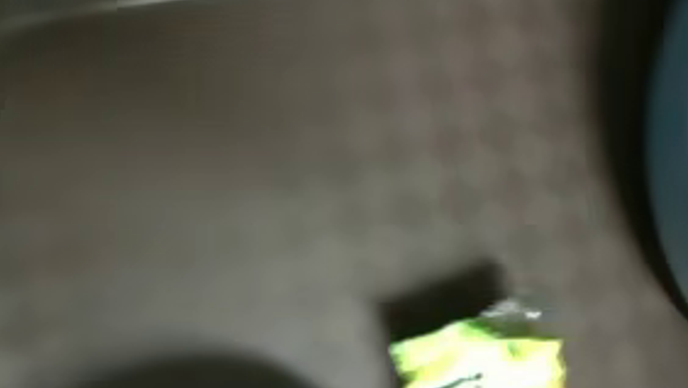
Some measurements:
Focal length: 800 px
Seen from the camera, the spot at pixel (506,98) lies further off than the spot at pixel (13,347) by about 4.7 cm.
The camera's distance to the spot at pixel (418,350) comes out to 22.4 cm.
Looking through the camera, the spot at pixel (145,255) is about 21.7 cm away.
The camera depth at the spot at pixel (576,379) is 25.6 cm.
